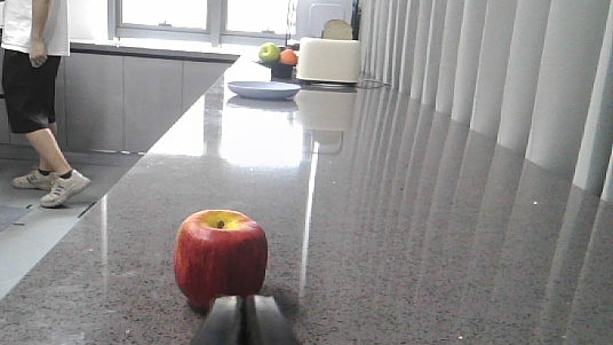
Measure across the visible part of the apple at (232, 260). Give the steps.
Real span: about 6.6 cm
Edge pixels: (174, 260), (265, 260)
Span in pixels = 265 - 174 = 91 px
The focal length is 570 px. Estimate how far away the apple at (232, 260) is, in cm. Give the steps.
Depth = focal length * real span / span in pixels = 570 * 6.6 / 91 = 41.3 cm
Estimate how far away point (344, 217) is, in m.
0.636
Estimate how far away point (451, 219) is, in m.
0.653
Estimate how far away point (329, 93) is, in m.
1.843
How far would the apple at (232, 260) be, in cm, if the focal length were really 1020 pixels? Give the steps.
Depth = focal length * real span / span in pixels = 1020 * 6.6 / 91 = 74.0 cm
